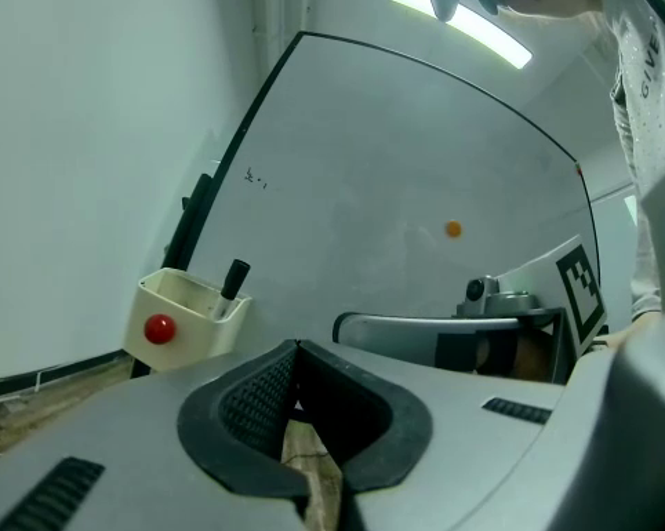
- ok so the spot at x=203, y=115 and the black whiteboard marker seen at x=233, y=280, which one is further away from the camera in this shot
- The spot at x=203, y=115.
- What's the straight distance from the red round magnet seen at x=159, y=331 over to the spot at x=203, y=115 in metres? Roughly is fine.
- 2.03 meters.
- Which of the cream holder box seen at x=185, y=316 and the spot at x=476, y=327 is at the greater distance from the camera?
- The cream holder box seen at x=185, y=316.
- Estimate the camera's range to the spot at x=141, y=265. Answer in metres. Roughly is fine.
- 1.25 meters.
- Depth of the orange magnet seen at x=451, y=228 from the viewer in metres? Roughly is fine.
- 0.40 meters.
